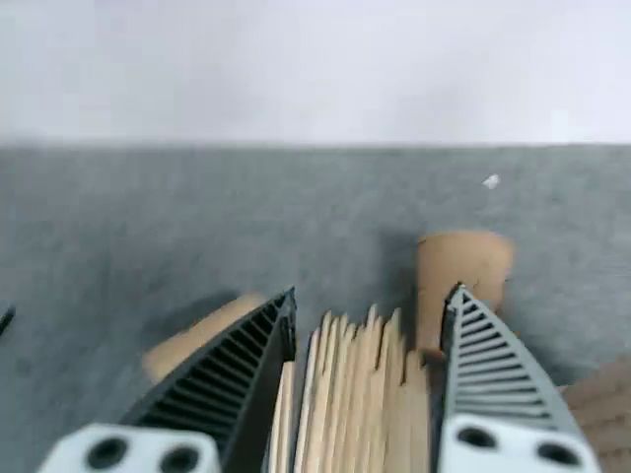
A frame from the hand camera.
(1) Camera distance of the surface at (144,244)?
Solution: 17 inches
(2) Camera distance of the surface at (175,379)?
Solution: 4 inches
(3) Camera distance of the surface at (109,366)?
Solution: 14 inches
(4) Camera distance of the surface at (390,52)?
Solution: 14 inches
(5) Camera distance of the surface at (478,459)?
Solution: 3 inches
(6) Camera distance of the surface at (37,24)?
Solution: 15 inches
